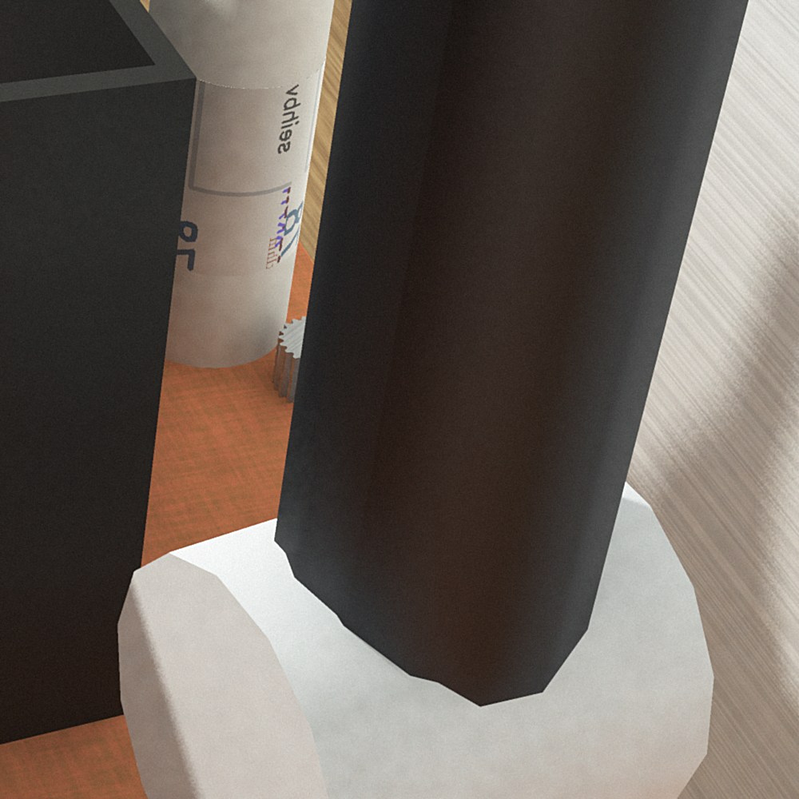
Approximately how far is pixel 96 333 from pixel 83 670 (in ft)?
0.406

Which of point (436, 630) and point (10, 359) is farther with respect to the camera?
point (10, 359)

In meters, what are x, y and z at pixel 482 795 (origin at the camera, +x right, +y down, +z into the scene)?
(0.018, 0.086, 0.526)

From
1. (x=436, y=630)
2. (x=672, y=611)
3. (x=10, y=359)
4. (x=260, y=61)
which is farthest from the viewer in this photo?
(x=260, y=61)

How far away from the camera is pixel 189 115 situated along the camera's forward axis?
591 millimetres

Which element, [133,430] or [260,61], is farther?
[260,61]

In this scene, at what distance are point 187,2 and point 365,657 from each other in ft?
1.055

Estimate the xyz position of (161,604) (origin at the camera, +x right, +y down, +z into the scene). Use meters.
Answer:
(-0.054, 0.046, 0.548)

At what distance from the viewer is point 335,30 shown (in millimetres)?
2436

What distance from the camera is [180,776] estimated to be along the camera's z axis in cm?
56.3

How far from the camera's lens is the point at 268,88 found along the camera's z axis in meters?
0.788

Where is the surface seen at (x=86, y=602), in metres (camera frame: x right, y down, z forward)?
(-0.088, 0.057, 0.682)

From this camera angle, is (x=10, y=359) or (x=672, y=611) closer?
(x=672, y=611)

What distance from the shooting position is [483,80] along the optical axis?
0.431 metres

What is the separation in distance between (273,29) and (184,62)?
7.41 inches

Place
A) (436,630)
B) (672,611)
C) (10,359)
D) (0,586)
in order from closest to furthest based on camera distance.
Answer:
(436,630) < (672,611) < (10,359) < (0,586)

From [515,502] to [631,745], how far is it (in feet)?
0.290

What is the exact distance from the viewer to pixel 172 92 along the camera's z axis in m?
0.585

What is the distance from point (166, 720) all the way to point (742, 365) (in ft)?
2.553

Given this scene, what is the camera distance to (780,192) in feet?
4.070

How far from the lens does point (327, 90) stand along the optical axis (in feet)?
7.689

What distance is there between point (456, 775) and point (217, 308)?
348mm

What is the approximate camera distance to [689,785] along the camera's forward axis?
1.417 meters
